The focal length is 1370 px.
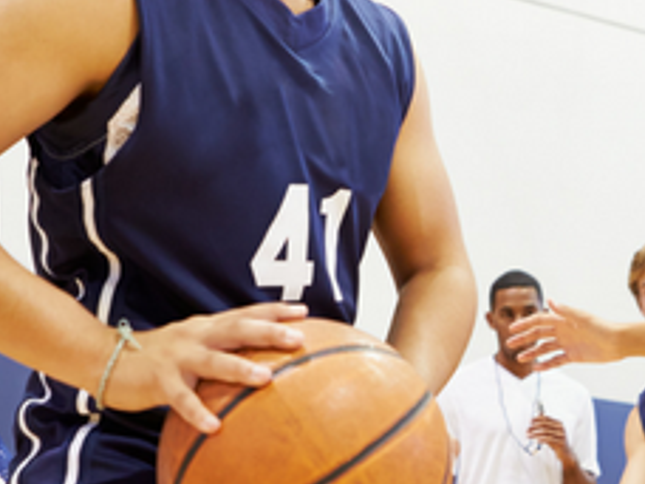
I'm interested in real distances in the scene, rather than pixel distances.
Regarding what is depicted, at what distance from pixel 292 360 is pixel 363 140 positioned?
39 centimetres

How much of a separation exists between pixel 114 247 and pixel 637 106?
22.7 ft

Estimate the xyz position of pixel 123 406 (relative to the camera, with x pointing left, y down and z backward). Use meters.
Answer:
(0.21, 0.17, -1.43)

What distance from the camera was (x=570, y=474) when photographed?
6.31 meters

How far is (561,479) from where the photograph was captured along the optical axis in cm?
637

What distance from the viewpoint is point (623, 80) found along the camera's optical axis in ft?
26.4

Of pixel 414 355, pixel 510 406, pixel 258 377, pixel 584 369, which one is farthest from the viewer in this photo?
pixel 584 369

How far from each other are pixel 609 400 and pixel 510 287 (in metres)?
1.39

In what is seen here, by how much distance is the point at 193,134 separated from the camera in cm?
154

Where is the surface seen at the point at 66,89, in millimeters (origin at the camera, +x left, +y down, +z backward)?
(275, -164, -1467)

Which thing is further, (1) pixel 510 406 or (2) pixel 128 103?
(1) pixel 510 406

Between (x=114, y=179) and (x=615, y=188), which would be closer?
(x=114, y=179)

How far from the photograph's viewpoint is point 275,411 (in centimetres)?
140

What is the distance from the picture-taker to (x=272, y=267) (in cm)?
160

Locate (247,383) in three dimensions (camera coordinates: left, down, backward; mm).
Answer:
(76, 142, -1389)

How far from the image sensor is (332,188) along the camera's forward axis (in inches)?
65.7

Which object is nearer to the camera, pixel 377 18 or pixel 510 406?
pixel 377 18

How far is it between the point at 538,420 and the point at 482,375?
1.57 feet

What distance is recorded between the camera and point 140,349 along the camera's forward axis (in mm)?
1422

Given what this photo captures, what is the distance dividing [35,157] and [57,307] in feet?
0.85

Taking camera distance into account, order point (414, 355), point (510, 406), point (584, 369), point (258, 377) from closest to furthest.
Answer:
1. point (258, 377)
2. point (414, 355)
3. point (510, 406)
4. point (584, 369)

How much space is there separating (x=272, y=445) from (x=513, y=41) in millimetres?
6509

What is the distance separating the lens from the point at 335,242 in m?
1.70
